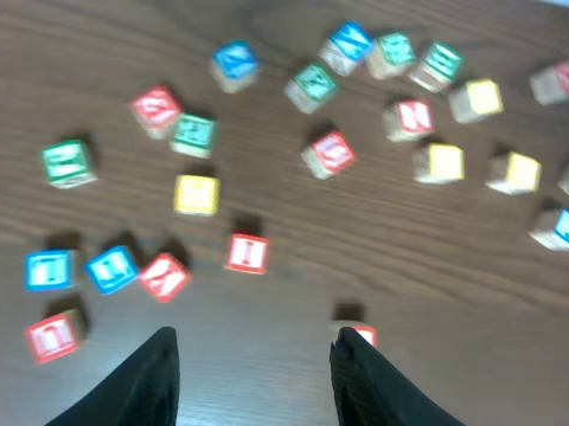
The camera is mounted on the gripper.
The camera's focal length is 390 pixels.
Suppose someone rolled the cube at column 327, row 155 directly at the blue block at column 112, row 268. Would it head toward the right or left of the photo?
Left
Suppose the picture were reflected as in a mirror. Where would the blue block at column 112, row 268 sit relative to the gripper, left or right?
Right
